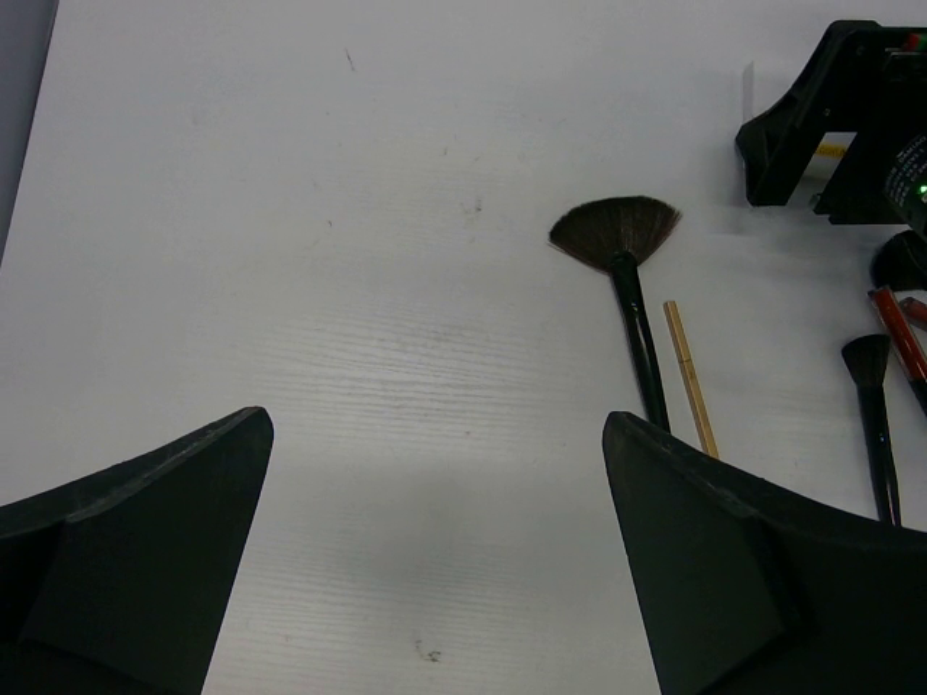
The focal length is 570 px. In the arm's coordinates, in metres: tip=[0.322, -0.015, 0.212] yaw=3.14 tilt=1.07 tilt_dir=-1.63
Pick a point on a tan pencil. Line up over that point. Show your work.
Tan pencil: pixel (674, 319)
Where the gripper would land: (418, 444)
Error right in the image ≈ 0.162 m
Error up in the image ≈ 0.079 m
Image right, in the arm's axes = (cos(yaw), sin(yaw)) = (cos(3.14), sin(3.14)) = (-1.000, 0.002)
Image up, in the arm's axes = (-sin(yaw), cos(yaw)) = (-0.002, -1.000)
Move = error right × image right + error up × image up = 0.162 × (-1.000, 0.002) + 0.079 × (-0.002, -1.000) = (-0.162, -0.079) m
Target = tip + move = (0.322, -0.015) + (-0.162, -0.079) = (0.160, -0.094) m
Length of the move = √((-0.162)² + (-0.079)²) = 0.180 m
Lined up already (within 0.02 m)? 0.180 ≥ 0.02, so no
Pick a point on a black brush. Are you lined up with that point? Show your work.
Black brush: pixel (866, 354)
Where the gripper would land: (418, 444)
Error right in the image ≈ 0.286 m
Error up in the image ≈ 0.057 m
Image right, in the arm's axes = (cos(yaw), sin(yaw)) = (cos(3.14), sin(3.14)) = (-1.000, 0.002)
Image up, in the arm's axes = (-sin(yaw), cos(yaw)) = (-0.002, -1.000)
Move = error right × image right + error up × image up = 0.286 × (-1.000, 0.002) + 0.057 × (-0.002, -1.000) = (-0.286, -0.056) m
Target = tip + move = (0.322, -0.015) + (-0.286, -0.056) = (0.036, -0.071) m
Length of the move = √((-0.286)² + (-0.056)²) = 0.291 m
Lined up (within 0.02 m)? 0.291 ≥ 0.02, so no
